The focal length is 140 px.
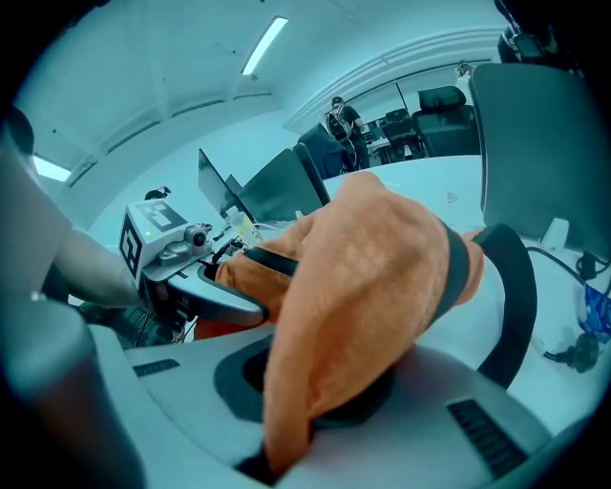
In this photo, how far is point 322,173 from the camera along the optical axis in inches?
43.91

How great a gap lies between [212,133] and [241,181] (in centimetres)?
119.9

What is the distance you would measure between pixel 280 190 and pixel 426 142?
1029 mm

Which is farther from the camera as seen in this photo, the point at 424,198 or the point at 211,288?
the point at 424,198

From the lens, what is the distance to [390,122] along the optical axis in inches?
57.90

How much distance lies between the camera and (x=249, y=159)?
2531 mm

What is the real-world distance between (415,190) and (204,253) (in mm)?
519

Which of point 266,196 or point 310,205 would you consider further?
point 266,196

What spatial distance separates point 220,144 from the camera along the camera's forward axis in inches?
85.99

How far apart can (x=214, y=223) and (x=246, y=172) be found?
3.806ft

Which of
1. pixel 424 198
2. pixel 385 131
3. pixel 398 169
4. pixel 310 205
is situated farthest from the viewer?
pixel 385 131

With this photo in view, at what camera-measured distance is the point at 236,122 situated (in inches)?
89.57

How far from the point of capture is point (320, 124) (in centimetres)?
91.3

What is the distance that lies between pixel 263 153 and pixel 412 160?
296.5 cm

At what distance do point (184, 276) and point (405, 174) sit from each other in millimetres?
717

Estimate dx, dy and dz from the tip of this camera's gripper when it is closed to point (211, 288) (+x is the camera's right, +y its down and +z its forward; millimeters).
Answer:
(-90, -10, 21)

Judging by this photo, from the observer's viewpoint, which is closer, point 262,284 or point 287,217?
point 262,284

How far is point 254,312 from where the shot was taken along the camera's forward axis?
126 millimetres

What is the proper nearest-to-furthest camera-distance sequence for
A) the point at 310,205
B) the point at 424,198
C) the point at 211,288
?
the point at 211,288 → the point at 424,198 → the point at 310,205

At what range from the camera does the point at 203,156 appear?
42.6cm

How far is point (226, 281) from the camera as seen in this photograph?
148 millimetres

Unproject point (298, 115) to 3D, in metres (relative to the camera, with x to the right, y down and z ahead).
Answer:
(-0.204, -2.897, 2.520)

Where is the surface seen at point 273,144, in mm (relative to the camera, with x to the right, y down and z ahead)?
(-752, -2256, 2756)

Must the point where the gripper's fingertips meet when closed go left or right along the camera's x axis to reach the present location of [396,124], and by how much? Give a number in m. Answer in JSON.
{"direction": "right", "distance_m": 1.237}

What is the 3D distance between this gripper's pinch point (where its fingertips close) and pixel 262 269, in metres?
0.069

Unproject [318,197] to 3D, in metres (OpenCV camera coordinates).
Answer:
(0.032, -0.150, 0.422)
